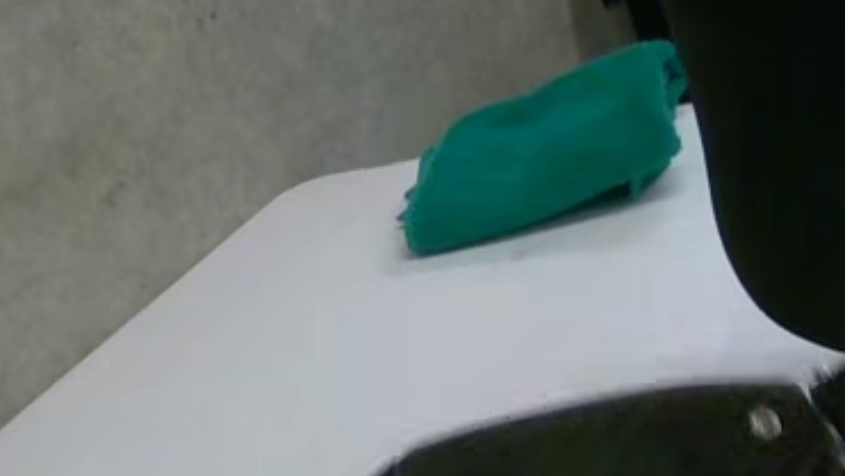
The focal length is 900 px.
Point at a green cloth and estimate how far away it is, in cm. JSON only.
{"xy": [531, 156], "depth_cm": 61.9}
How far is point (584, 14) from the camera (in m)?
1.727
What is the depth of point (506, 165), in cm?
63.8
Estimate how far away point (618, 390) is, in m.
0.437
